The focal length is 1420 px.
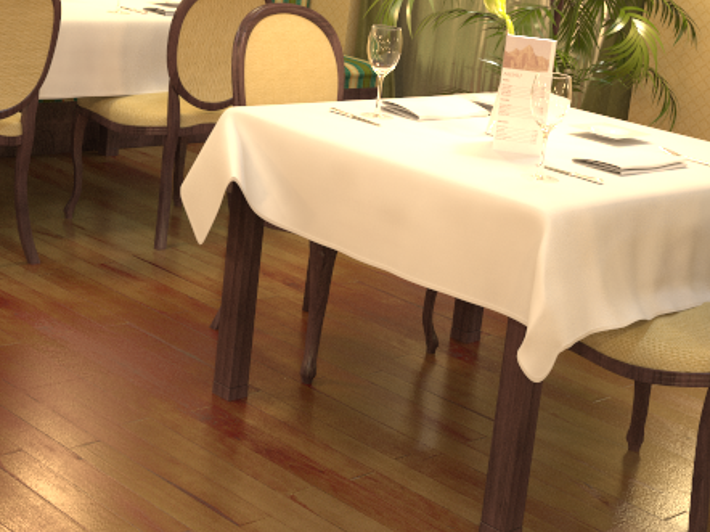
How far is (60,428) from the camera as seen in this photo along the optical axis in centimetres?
342

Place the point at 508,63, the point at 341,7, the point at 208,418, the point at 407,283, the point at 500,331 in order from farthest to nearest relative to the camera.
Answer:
1. the point at 341,7
2. the point at 407,283
3. the point at 500,331
4. the point at 208,418
5. the point at 508,63

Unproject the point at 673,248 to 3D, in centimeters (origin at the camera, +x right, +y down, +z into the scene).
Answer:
(71, -4, 316)

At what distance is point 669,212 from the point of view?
313 cm

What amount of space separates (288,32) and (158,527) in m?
1.66

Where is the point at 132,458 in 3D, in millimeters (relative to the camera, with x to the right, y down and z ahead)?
(-505, 435, 3302)

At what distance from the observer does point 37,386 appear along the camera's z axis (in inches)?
144

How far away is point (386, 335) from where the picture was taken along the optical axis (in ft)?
14.2

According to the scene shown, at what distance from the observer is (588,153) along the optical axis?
135 inches

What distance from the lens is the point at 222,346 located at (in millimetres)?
3680

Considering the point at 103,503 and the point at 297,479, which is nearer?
the point at 103,503

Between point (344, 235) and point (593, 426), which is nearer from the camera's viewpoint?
point (344, 235)

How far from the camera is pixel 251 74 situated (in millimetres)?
4008

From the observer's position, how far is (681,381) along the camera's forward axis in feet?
9.87

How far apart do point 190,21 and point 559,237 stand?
2252 mm

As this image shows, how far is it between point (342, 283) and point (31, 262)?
3.33 feet

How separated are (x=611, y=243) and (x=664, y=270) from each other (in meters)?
0.22

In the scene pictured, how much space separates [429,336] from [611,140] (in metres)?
0.88

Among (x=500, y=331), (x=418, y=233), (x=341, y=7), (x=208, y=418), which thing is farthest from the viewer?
(x=341, y=7)

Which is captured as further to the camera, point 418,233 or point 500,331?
point 500,331

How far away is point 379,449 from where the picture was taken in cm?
350

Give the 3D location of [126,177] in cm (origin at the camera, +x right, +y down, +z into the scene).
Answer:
(-94, -37, 587)

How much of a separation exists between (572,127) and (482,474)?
958mm
